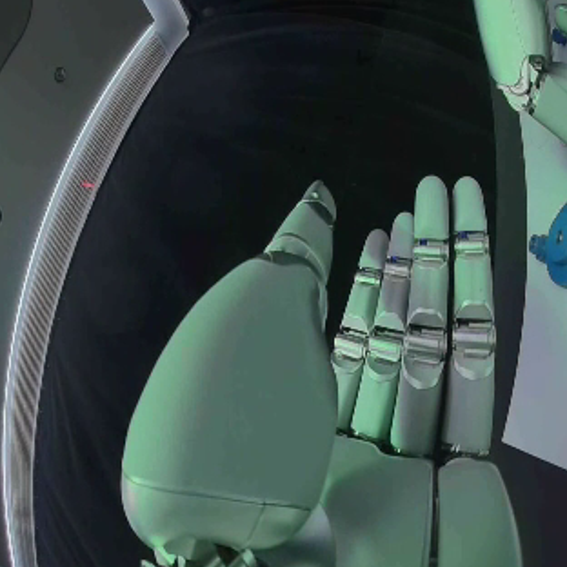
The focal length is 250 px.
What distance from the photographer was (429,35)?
27.44 inches

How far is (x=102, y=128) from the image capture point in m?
1.004

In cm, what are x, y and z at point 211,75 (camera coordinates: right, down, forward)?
(-35.9, -80.4, 101.3)

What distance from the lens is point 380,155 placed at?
0.659m

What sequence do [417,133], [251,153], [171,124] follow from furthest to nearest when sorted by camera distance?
[171,124]
[251,153]
[417,133]

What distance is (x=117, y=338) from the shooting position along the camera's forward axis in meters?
0.791

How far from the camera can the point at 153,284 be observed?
31.23 inches

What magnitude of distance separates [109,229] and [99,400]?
1.916ft

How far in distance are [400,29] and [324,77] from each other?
40.4cm

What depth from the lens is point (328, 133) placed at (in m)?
0.731

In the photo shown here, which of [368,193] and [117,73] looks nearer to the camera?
[368,193]

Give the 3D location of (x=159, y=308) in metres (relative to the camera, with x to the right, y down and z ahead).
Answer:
(-0.414, 0.063, 0.763)

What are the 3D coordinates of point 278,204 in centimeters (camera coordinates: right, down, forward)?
(-1.4, -18.8, 72.0)

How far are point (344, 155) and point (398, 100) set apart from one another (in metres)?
0.267

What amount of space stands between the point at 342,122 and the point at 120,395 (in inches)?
41.57

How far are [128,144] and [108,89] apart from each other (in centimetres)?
28.2

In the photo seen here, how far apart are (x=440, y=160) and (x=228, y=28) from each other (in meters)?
1.296

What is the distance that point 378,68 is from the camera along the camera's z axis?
2.414 ft

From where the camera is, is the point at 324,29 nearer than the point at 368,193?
No

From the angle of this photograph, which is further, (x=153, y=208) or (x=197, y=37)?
(x=197, y=37)

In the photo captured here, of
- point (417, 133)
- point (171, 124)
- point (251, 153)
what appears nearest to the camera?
point (417, 133)

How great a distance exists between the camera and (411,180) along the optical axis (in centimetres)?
61.2

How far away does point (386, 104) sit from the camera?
69.3 centimetres
